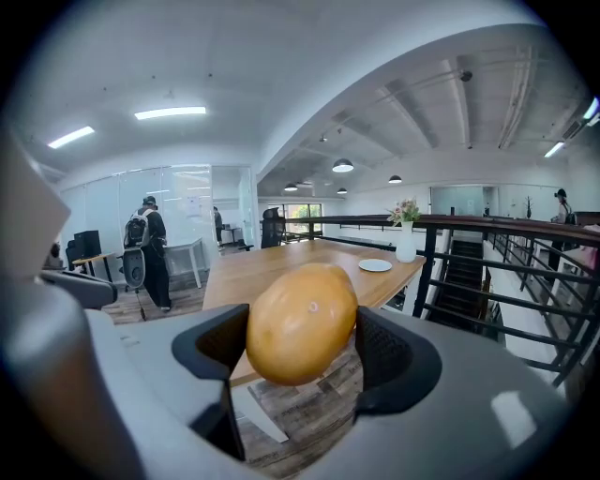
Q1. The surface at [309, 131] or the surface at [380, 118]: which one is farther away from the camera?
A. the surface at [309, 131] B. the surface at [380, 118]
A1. B.

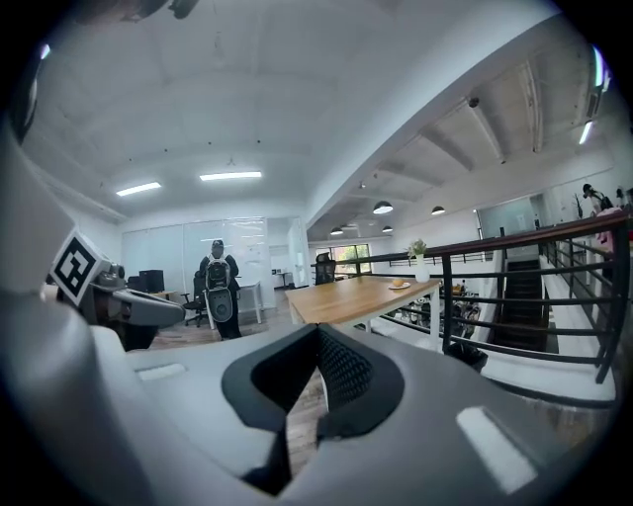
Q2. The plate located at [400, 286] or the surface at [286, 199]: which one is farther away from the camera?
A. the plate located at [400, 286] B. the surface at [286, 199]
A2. B.

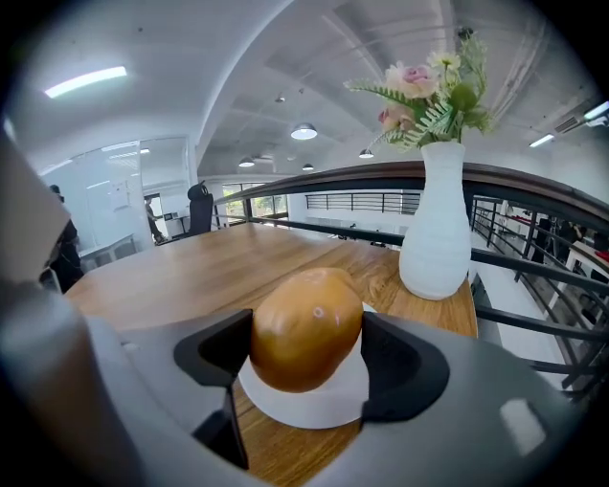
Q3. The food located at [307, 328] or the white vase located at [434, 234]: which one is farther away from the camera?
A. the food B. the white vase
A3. B.

